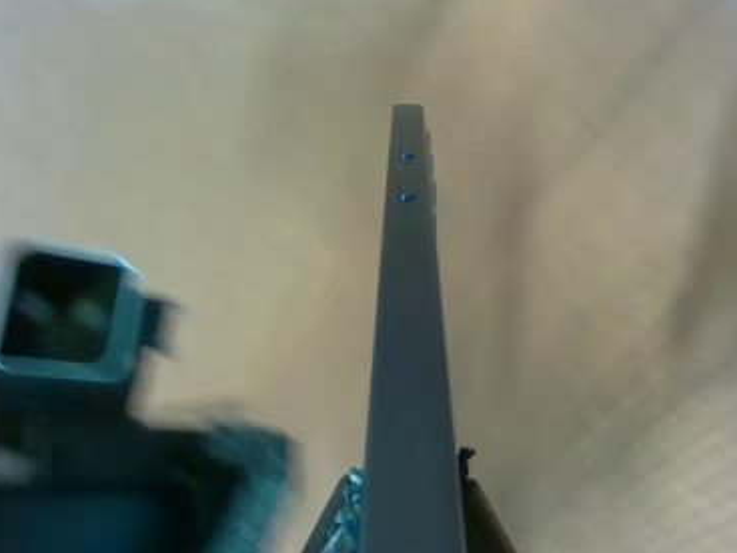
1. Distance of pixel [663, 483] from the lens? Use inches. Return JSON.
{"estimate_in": 10.1}
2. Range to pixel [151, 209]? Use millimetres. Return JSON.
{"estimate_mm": 551}
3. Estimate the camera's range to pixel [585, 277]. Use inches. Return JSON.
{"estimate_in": 11.6}
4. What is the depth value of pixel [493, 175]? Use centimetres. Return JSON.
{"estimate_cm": 36.1}
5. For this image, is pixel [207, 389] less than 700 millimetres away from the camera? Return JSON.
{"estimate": false}
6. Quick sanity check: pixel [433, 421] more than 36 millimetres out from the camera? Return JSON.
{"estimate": true}
